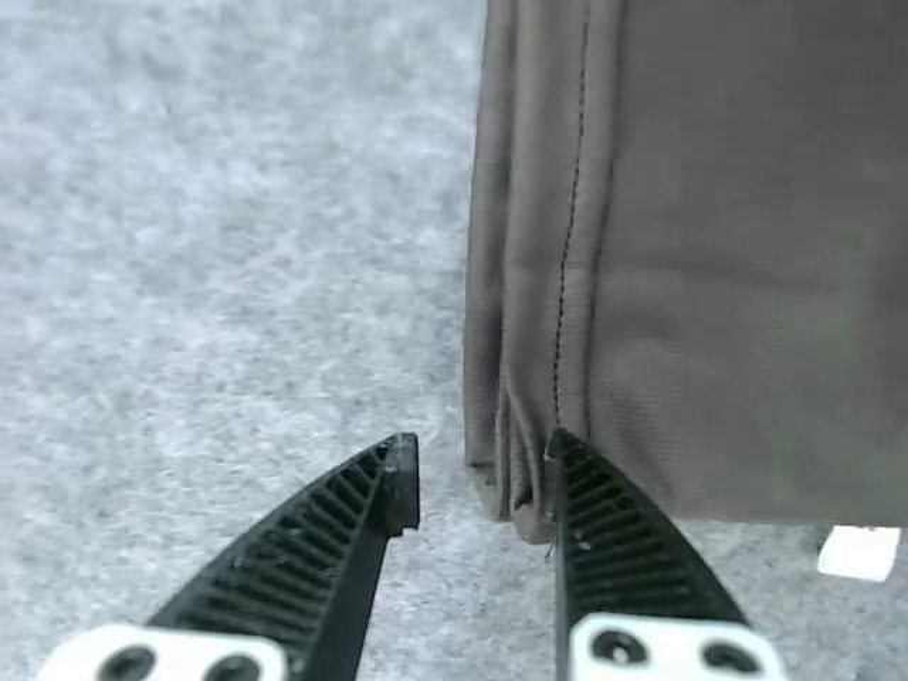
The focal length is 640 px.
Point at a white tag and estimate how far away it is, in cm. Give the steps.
Pixel: (856, 552)
Edge pixels: (822, 545), (895, 556)
Span in the image = √((895 - 822)² + (556 - 545)²) = 74 px
Real span ≈ 1.5 cm
Depth = focal length · real span / span in the image = 640 · 1.5 / 74 = 13.0 cm
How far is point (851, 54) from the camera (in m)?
0.114
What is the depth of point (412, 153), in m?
0.122
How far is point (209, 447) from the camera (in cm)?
14.7
